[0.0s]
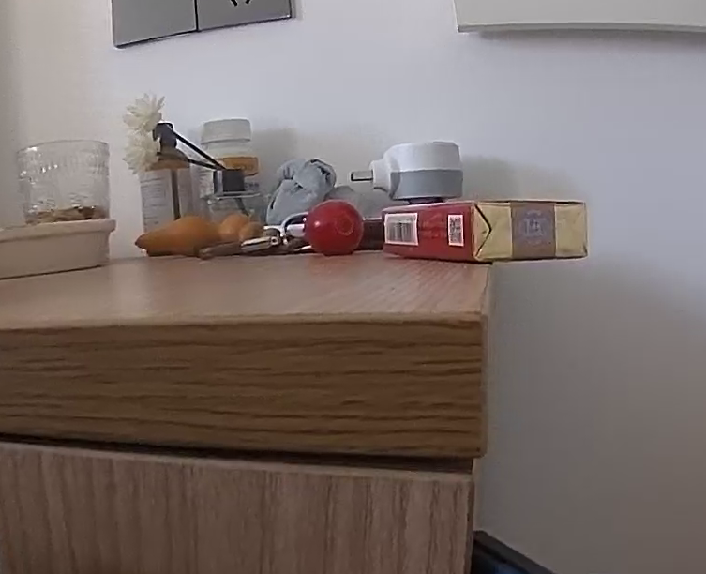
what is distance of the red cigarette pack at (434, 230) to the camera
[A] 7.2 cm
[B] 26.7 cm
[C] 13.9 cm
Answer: [B]
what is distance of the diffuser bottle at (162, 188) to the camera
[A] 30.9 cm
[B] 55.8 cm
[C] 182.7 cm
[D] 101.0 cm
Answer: [B]
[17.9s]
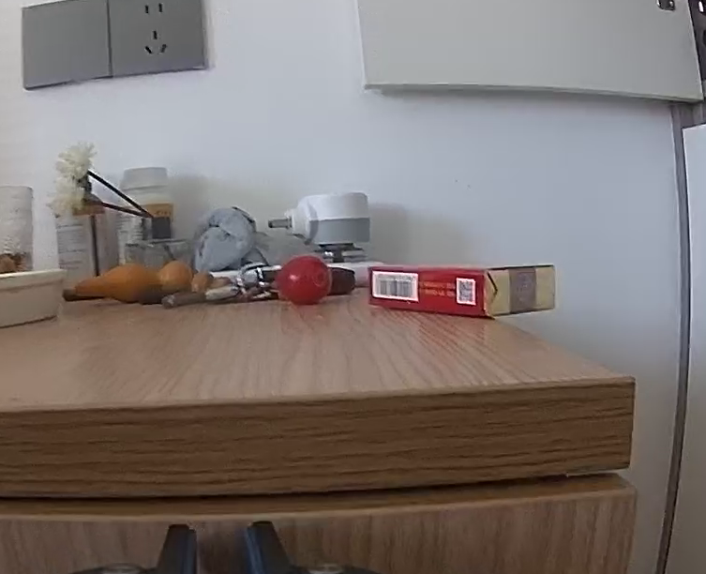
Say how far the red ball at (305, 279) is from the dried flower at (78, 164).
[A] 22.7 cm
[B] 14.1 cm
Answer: [A]
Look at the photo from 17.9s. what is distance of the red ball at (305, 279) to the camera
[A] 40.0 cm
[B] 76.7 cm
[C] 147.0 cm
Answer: [A]
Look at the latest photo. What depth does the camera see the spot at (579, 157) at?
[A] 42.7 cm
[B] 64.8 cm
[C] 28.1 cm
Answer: [B]
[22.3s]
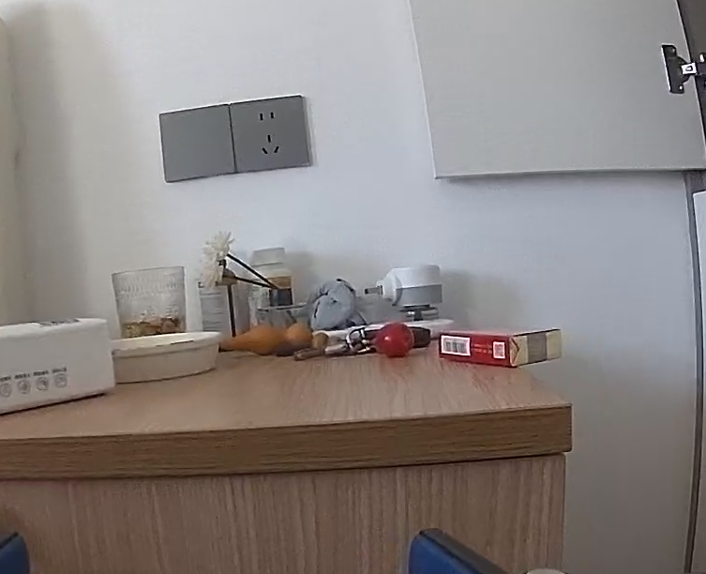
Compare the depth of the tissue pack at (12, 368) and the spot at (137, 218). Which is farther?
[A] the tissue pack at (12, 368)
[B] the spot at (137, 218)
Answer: [B]
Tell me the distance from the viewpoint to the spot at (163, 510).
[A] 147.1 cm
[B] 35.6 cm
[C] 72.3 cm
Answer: [B]
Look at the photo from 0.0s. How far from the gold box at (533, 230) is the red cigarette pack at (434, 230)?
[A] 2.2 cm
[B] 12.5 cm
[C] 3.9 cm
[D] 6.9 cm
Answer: [C]
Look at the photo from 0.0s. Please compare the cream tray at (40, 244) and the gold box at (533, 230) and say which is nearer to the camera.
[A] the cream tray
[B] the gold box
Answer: [B]
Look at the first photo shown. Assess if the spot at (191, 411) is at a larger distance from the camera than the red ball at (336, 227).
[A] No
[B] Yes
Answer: [A]
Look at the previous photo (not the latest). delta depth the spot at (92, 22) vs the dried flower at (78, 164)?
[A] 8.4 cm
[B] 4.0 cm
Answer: [A]
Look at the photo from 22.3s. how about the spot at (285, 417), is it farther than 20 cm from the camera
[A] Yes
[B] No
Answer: [A]
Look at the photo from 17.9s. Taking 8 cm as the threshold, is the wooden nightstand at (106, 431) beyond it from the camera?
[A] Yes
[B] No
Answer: [A]
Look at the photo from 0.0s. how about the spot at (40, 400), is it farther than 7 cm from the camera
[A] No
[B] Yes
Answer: [B]
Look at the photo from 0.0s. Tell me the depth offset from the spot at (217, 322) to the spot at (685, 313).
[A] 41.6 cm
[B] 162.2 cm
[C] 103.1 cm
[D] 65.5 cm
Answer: [A]
